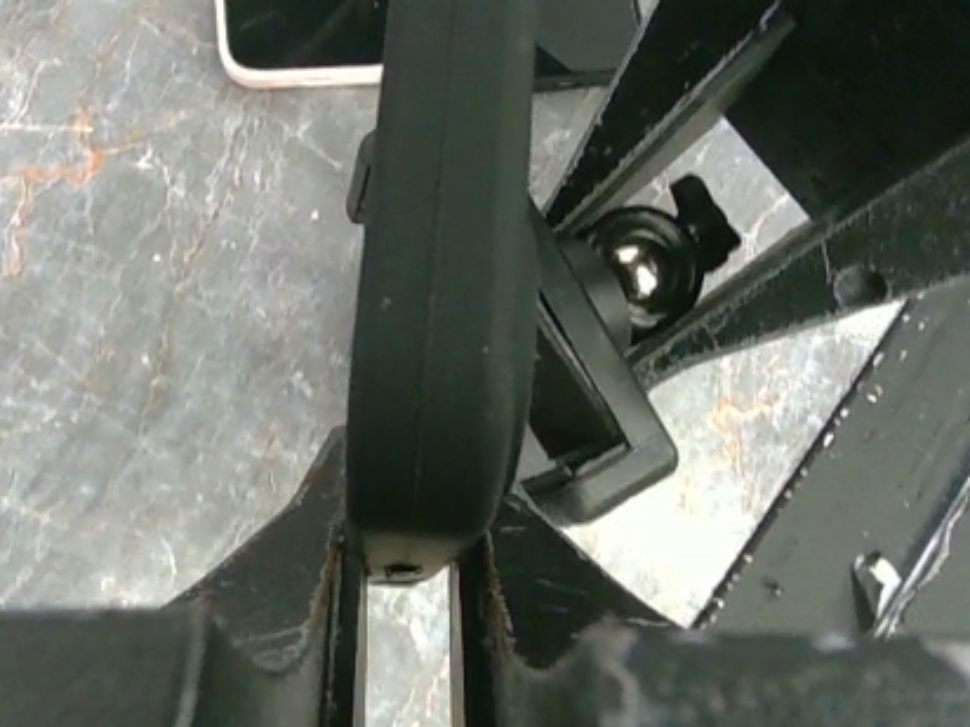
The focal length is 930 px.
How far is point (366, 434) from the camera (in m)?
0.073
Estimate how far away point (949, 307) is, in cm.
40.7
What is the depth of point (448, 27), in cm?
7.9
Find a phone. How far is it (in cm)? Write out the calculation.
Pixel: (448, 107)
Endpoints: (374, 162), (529, 176)
Apparent size = √((529 − 374)² + (176 − 162)²) = 156 px
Physical size ≈ 1.3 cm
Distance from the camera = focal length × physical size / apparent size = 930 × 1.3 / 156 = 7.8 cm
